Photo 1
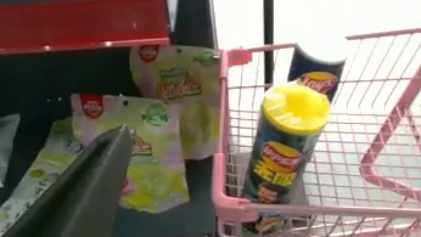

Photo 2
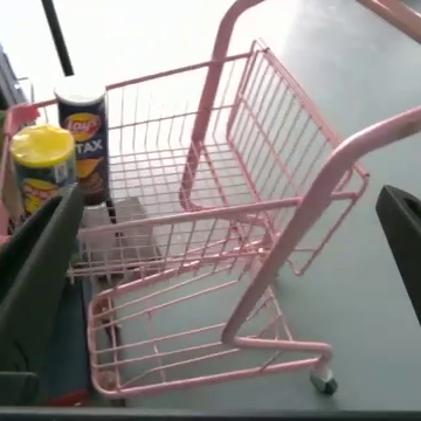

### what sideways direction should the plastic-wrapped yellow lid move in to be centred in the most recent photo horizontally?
right

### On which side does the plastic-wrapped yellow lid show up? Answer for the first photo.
right

